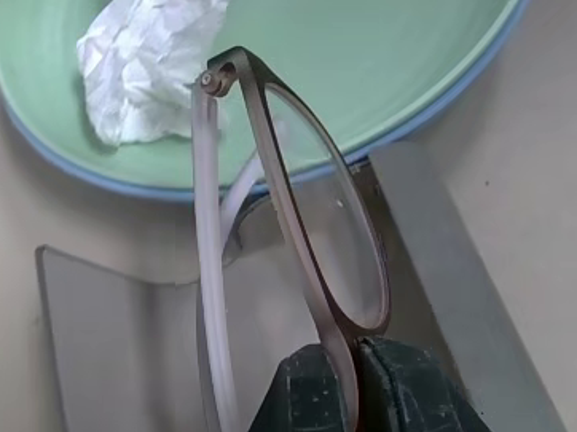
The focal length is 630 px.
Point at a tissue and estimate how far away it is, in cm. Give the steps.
Location: (144, 48)
Opposite edges: (108, 7), (216, 36)
Apparent size = sqrt((216 - 108)**2 + (36 - 7)**2) = 112 px
Actual size ~ 4.2 cm
Depth = focal length * actual size / apparent size = 630 * 4.2 / 112 = 23.6 cm
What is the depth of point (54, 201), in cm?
22.8
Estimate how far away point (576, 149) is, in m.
0.184
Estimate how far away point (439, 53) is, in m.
0.199
